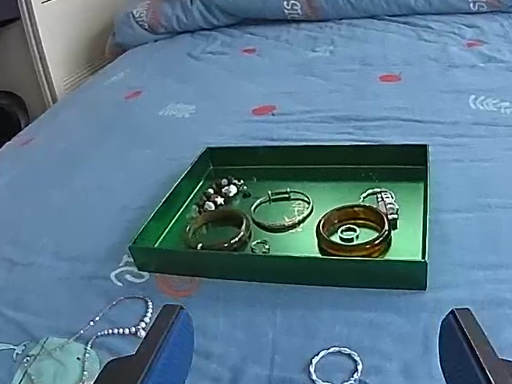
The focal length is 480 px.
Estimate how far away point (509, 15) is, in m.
1.275
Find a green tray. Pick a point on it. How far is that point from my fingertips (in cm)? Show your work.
Where the fingertips would meet: at (321, 321), depth ≈ 12.9 cm
Green tray: at (333, 175), depth ≈ 60.2 cm
Forward = object depth - fingertip depth = 60.2 - 12.9 = 47.3 cm
Right of the fingertips ≈ 2.0 cm
Down from the fingertips ≈ -5.3 cm
Straight-line distance = √(forward² + right² + down²) = √(47.3² + 2.0² + (-5.3)²) = 47.6 cm
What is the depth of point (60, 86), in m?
1.542
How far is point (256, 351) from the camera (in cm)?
38.0
